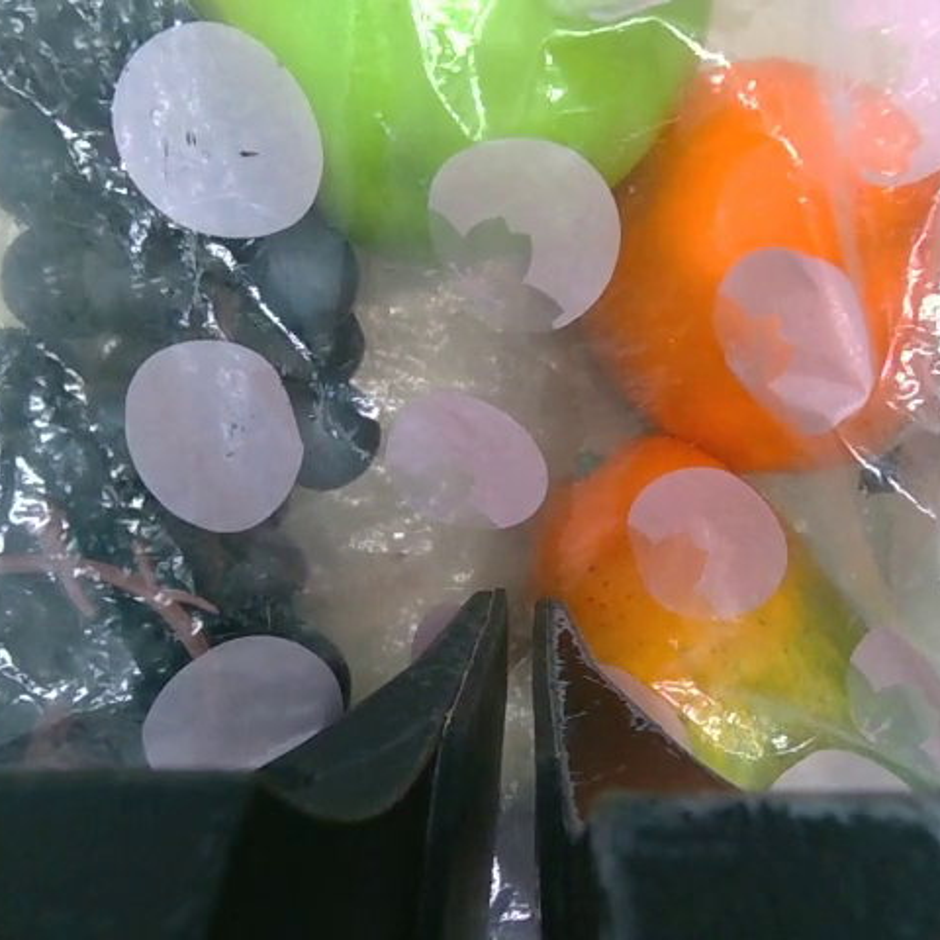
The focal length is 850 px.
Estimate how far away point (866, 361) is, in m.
0.14
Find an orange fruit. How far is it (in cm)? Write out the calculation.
Pixel: (745, 187)
Endpoints: (622, 244), (905, 288)
Span in pixels = √((905 − 622)² + (288 − 244)²) = 286 px
Real span ≈ 4.8 cm
Depth = focal length × real span ÷ span in pixels = 850 × 4.8 ÷ 286 = 14.3 cm
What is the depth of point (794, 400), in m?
0.14
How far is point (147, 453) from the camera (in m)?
0.13
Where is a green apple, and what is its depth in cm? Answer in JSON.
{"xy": [433, 77], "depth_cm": 13.4}
